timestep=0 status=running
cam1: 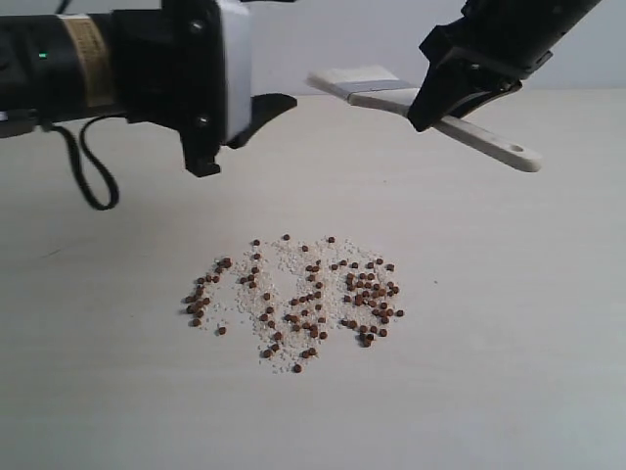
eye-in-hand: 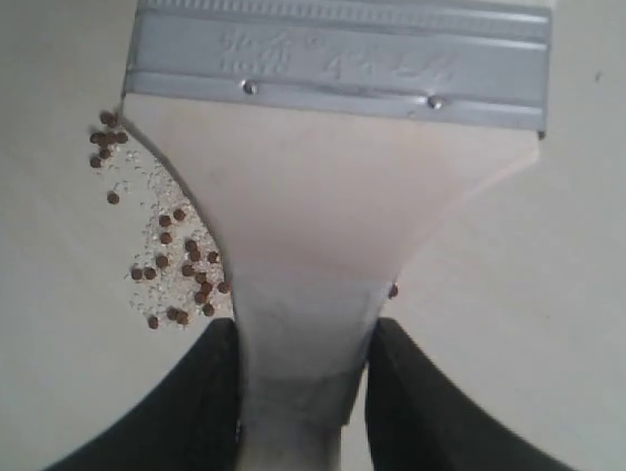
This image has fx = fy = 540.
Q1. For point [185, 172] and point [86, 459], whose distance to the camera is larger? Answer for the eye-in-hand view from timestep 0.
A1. point [185, 172]

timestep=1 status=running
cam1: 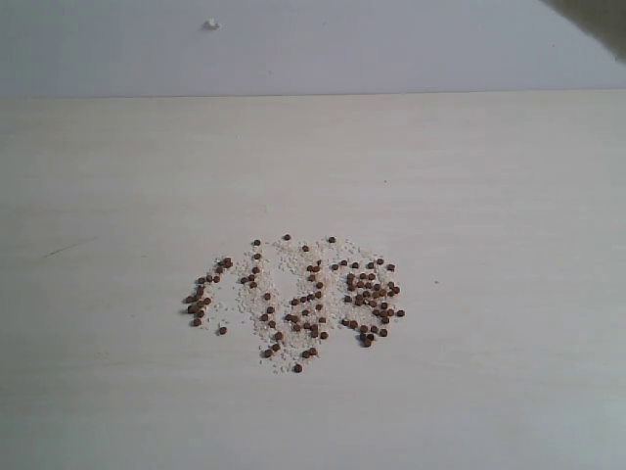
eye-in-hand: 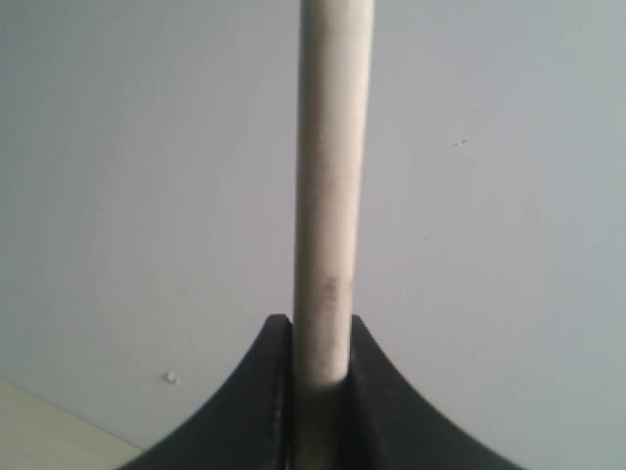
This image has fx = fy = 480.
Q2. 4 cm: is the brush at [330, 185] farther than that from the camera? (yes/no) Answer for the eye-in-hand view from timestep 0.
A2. yes

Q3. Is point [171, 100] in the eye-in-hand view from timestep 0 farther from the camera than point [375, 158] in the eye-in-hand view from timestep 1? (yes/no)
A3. no

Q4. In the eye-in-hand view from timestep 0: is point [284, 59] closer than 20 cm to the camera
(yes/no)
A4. yes

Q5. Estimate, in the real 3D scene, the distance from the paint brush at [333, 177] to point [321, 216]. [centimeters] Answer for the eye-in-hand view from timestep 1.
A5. 0.7

